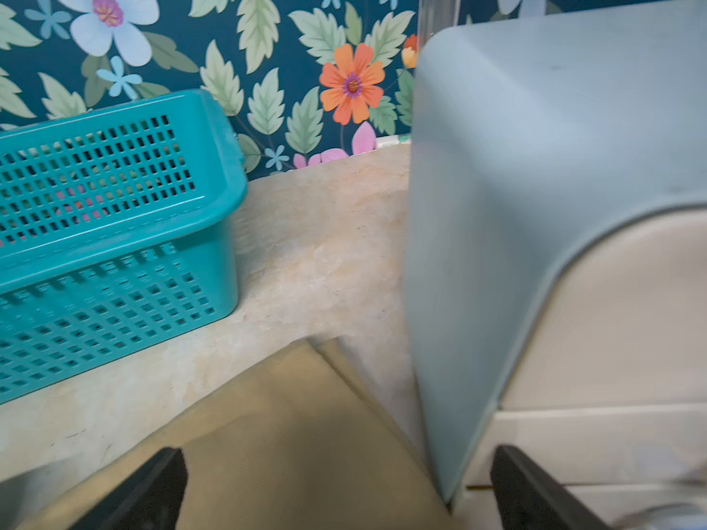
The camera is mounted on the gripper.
sideways + vertical offset from gripper axis to the cloth at pixel (310, 495) -> Needs 6mm to the left and 80mm down to point at the cloth at pixel (310, 495).
Are my finger tips less than 600mm off from the teal basket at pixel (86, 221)? (yes/no) -> Yes.
Would a 20mm advance of the TCP along its approach vector fall short of the cloth at pixel (310, 495)? (yes/no) -> Yes.
